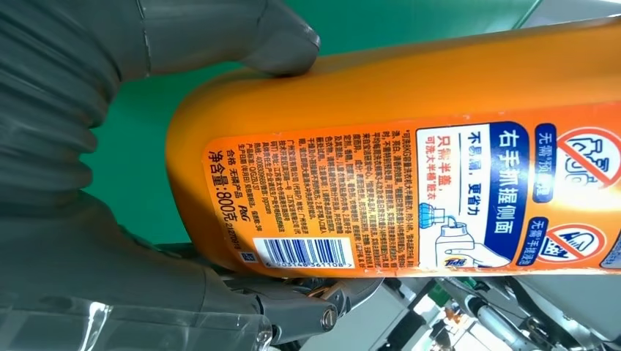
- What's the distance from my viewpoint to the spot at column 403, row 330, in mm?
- I'd say 1636 millimetres.
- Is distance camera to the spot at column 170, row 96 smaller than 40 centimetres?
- Yep.
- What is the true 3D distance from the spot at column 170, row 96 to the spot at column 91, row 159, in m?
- I'd say 0.076 metres.
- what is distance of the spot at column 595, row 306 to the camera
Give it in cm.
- Around 88.9 centimetres.
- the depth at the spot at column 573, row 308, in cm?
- It's about 91.1 centimetres away.
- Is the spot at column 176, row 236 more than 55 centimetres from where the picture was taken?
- Nope.
